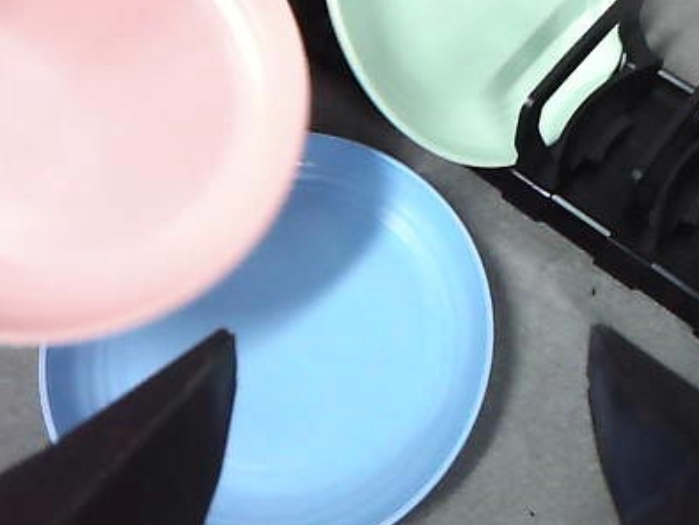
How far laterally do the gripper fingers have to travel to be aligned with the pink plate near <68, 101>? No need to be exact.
13 cm to the left
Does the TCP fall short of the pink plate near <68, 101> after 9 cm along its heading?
yep
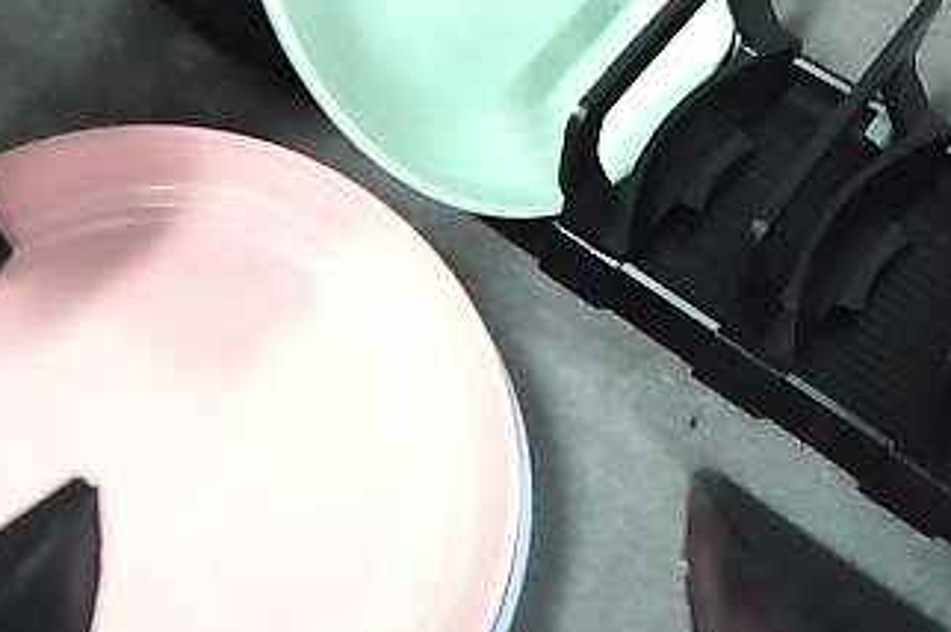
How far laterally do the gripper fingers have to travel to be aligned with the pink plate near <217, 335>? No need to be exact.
5 cm to the left
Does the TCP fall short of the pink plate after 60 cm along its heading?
nope
